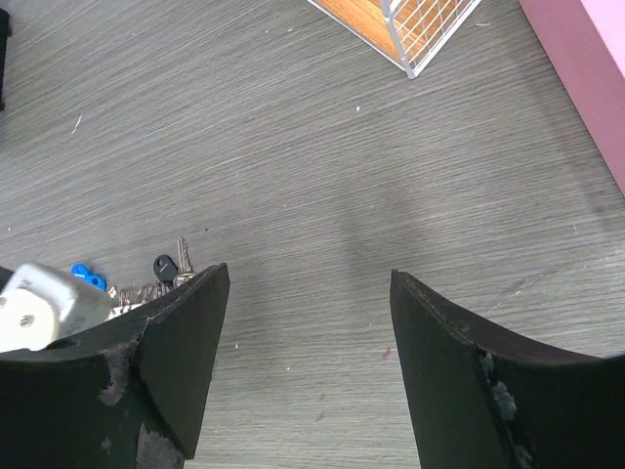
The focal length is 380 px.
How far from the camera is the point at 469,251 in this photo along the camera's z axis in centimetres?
24.8

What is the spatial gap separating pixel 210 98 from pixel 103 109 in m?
0.136

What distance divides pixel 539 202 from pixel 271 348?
21.6 cm

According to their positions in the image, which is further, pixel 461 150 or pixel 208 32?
pixel 208 32

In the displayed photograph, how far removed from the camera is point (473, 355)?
0.245ft

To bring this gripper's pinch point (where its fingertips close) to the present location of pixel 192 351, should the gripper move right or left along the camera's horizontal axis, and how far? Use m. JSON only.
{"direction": "left", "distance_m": 0.032}

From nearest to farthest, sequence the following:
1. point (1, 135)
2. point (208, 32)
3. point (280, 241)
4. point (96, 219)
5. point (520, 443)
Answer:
point (520, 443)
point (280, 241)
point (208, 32)
point (96, 219)
point (1, 135)

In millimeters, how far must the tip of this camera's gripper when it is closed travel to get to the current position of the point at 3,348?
126

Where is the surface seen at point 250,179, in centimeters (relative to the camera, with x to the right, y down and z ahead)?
(-5.2, -4.5, 31.5)

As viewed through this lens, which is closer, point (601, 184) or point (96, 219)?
point (601, 184)

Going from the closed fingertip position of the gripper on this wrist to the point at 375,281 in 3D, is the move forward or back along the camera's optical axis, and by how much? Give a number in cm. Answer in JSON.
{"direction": "forward", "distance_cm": 12.2}

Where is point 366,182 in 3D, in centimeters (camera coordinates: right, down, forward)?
(3.8, -3.7, 27.6)

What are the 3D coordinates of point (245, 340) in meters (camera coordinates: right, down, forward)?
(-0.056, 0.087, 0.313)

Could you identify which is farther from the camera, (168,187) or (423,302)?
(168,187)

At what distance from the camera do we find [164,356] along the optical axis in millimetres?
90

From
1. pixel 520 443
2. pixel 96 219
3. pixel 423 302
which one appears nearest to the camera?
pixel 520 443

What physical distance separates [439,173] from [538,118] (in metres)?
0.066

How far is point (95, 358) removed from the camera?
6.4cm

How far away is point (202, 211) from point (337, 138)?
0.134 meters

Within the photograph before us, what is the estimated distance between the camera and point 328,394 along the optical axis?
0.284 m

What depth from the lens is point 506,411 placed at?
63mm

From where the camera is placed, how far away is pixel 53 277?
16.5 cm

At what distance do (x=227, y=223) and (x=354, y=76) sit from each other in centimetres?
15.5

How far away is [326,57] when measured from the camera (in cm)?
29.1

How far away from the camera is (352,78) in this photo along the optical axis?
28.3 cm

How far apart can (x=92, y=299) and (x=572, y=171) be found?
0.270 m

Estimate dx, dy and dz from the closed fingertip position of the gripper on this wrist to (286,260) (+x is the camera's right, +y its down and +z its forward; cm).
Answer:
(-1.9, 0.3, 15.1)
